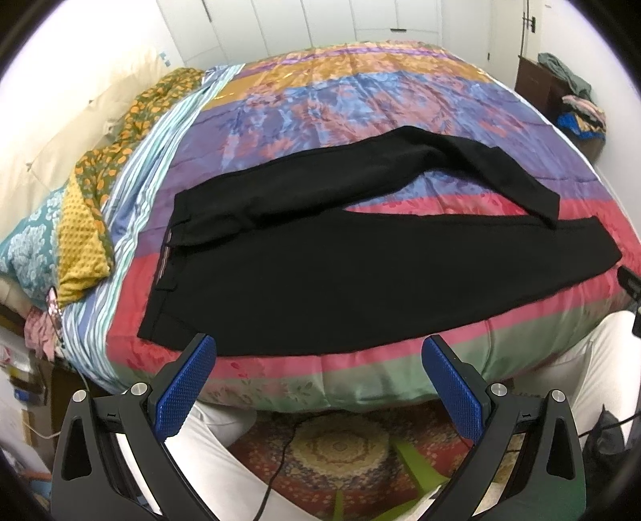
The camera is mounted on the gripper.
(1) What depth does the camera see the spot at pixel (x=249, y=287) at? (Unit: cm) Round it. Number only.
Solution: 34
(2) Estimate the camera's range to the spot at pixel (x=360, y=341). (Unit: cm) Round it. Number only.
Solution: 27
(3) Estimate the real-world distance between the spot at pixel (x=504, y=362) and the spot at pixel (x=324, y=161). (Unit: cm) Round it. Number only.
Solution: 46
(4) If you measured from the camera, would the spot at pixel (x=324, y=161) or the spot at pixel (x=234, y=302) be closer?
Solution: spot at pixel (x=234, y=302)
(5) what depth is the spot at pixel (x=143, y=125) at
(Unit: cm) Round it. Number only.
Solution: 74
